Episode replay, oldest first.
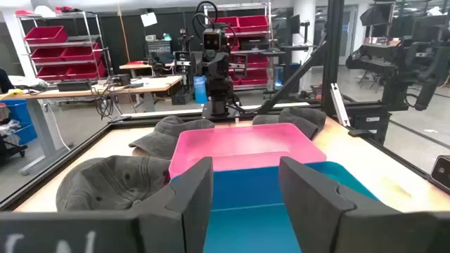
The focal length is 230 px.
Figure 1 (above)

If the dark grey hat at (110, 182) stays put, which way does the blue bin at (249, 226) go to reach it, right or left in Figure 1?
Left.

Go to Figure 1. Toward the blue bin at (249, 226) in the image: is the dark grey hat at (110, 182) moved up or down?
Down.

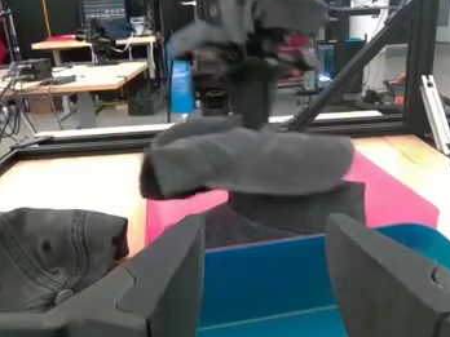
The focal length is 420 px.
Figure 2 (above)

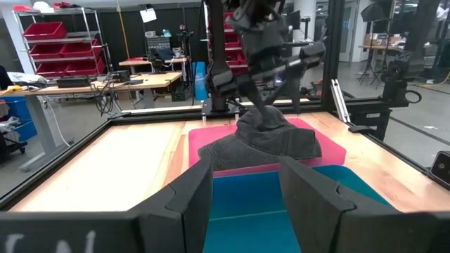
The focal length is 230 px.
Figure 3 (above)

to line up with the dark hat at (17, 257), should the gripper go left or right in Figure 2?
Left.

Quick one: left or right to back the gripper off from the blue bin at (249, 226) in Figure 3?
Left.

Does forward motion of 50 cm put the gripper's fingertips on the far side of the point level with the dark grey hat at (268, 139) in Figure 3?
Yes.

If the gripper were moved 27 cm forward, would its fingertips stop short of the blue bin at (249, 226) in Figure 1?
No.

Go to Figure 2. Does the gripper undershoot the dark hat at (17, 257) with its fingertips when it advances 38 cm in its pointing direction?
No.

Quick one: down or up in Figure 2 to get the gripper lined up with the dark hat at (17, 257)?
Down.

